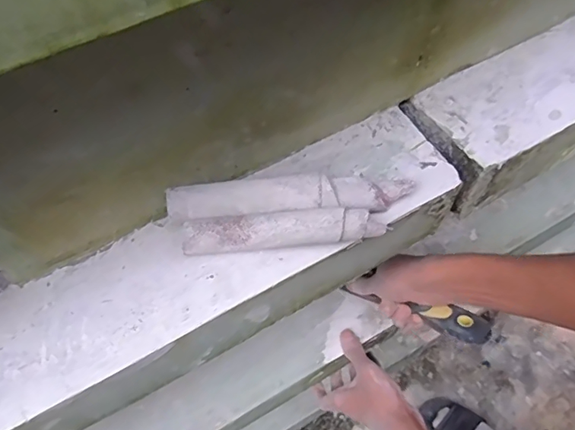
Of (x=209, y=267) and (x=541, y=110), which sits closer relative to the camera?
(x=209, y=267)

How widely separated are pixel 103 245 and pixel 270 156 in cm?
13.3

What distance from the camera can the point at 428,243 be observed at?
0.638m

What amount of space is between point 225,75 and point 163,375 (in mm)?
209

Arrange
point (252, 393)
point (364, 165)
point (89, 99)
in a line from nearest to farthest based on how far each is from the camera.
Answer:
point (89, 99), point (364, 165), point (252, 393)

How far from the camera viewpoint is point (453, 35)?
1.179 ft

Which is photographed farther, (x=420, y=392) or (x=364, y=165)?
(x=420, y=392)

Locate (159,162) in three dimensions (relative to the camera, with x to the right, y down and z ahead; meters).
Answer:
(-0.079, -0.033, 0.297)

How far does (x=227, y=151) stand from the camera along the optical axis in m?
0.321

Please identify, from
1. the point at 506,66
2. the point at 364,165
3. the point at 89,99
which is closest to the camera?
the point at 89,99

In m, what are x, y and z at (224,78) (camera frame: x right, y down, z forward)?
(-0.036, -0.077, 0.274)

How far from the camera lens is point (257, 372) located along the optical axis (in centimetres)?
54.8

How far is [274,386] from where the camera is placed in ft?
1.786

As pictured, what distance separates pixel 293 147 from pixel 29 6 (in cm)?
25.4

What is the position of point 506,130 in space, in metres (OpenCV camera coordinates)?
(0.167, -0.064, 0.369)

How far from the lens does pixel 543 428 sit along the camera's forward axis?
122.8 centimetres

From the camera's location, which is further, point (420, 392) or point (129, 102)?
point (420, 392)

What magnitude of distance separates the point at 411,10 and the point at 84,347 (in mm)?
300

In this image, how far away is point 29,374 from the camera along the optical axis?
28.8cm

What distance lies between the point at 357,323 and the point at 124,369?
0.355 metres

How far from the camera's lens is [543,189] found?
654mm

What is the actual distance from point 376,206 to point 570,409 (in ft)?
4.106

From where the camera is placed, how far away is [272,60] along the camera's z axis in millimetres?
279
